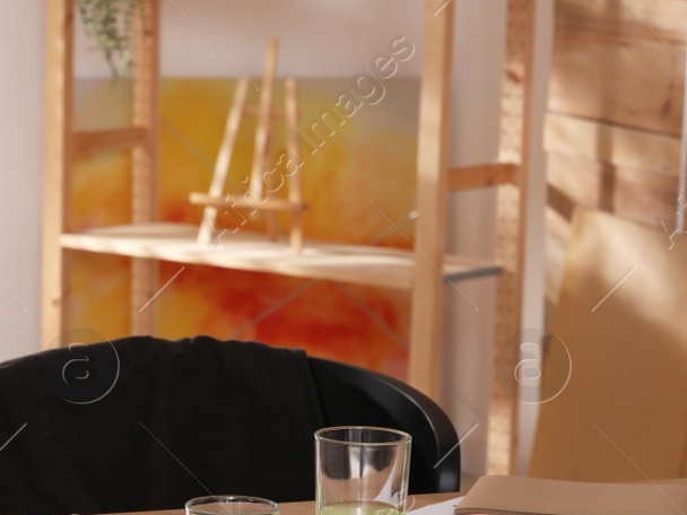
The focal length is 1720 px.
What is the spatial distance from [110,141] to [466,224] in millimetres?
843

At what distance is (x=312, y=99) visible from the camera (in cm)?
386

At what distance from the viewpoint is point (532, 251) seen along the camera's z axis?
391 cm

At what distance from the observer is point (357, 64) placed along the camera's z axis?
389 cm

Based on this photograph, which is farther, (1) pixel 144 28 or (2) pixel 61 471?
(1) pixel 144 28

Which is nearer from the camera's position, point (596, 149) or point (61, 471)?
point (61, 471)

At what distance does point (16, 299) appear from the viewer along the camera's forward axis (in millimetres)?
3921

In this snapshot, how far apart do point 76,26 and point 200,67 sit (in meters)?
0.29

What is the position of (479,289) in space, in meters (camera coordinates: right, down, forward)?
(0.31, 0.07, 3.90)

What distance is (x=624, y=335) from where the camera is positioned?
11.1 ft

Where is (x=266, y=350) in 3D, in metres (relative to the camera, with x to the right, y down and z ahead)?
(-0.09, 0.10, 1.96)

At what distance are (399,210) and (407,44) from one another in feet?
1.26

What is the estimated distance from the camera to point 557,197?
12.3ft

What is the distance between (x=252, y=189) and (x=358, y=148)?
307 millimetres

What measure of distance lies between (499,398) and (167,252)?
0.77m

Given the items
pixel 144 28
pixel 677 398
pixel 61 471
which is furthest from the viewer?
pixel 144 28

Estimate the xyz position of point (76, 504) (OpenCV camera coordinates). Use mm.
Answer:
(-288, 265, 1873)

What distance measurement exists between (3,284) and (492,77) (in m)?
1.20

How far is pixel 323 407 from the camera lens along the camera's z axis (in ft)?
6.37

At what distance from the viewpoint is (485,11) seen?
3.91 meters

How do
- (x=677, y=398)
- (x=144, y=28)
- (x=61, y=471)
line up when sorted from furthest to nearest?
(x=144, y=28) → (x=677, y=398) → (x=61, y=471)

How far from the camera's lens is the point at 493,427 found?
3.67 meters
